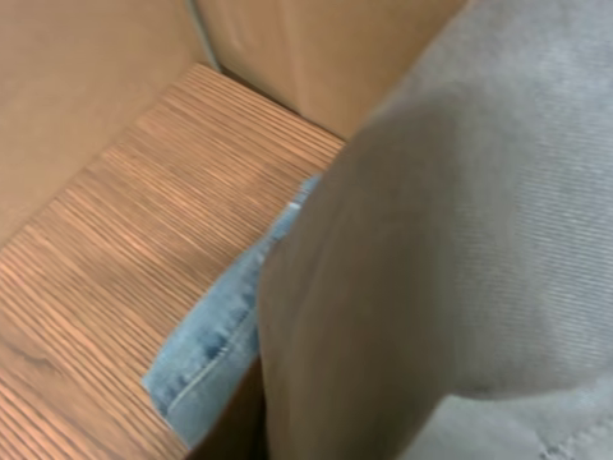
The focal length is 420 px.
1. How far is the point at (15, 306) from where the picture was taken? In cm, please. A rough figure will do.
It's about 29cm away.
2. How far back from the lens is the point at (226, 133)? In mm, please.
About 340mm.
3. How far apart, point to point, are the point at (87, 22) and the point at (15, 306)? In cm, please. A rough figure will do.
Roughly 20cm in a straight line.
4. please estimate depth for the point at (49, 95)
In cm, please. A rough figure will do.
The point at (49, 95) sits about 27cm away.
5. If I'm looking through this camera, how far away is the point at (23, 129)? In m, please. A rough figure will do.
0.27m or so.
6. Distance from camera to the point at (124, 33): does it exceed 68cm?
No
